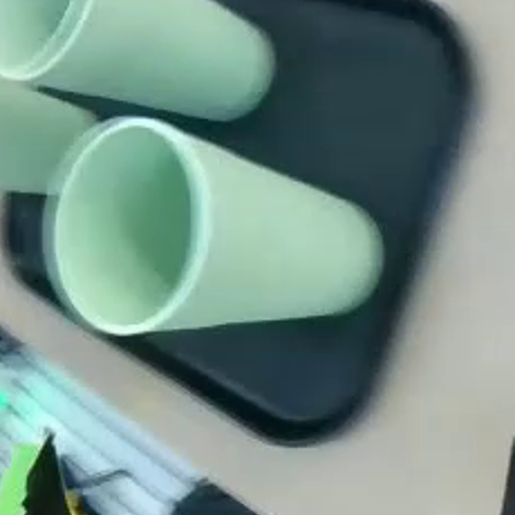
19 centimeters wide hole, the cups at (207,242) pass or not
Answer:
yep
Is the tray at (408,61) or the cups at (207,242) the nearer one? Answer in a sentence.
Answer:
In the comparison between the tray at (408,61) and the cups at (207,242), the closer to the camera is the cups.
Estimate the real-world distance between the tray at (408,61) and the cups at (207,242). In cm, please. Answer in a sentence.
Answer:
distance from the tray at (408,61) to the cups at (207,242) is roughly 19.6 centimeters
